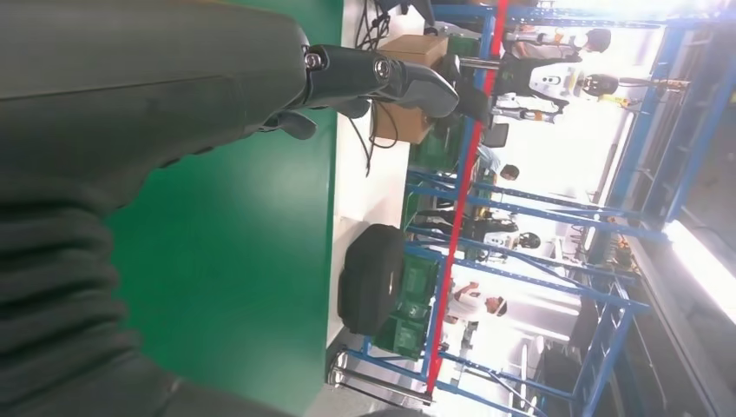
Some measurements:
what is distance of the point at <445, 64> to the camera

95 centimeters

